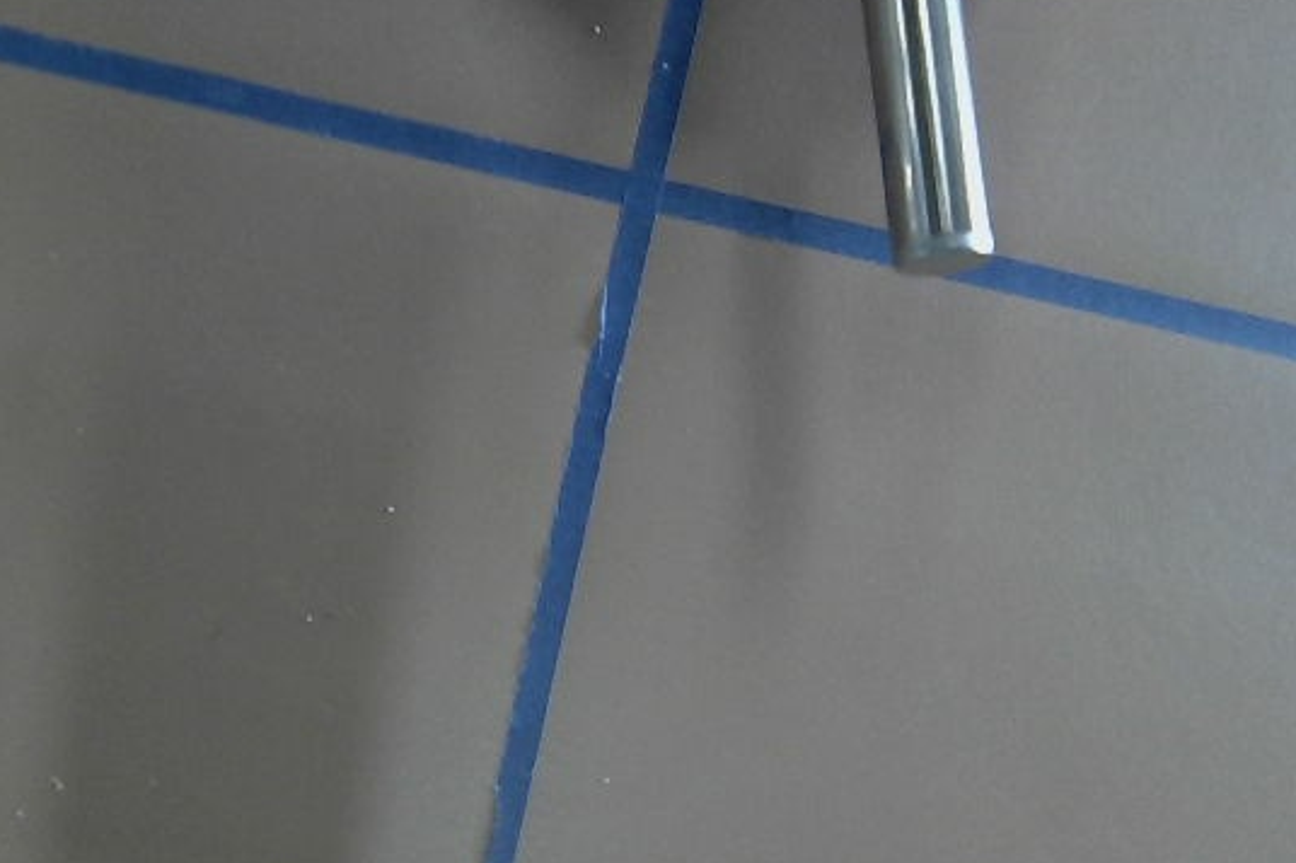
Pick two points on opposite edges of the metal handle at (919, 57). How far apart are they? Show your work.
Actual size ≈ 1.8 cm
Edge pixels: (871, 64), (967, 52)
Apparent size = √((967 − 871)² + (64 − 52)²) = 97 px
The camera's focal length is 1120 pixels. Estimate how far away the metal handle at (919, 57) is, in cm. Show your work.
Depth = focal length × actual size / apparent size = 1120 × 1.8 / 97 = 20.8 cm
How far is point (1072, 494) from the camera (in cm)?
33.0
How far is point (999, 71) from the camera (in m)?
0.32
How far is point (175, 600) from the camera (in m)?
0.32
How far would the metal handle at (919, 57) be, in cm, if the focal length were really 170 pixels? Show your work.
Depth = focal length × actual size / apparent size = 170 × 1.8 / 97 = 3.2 cm
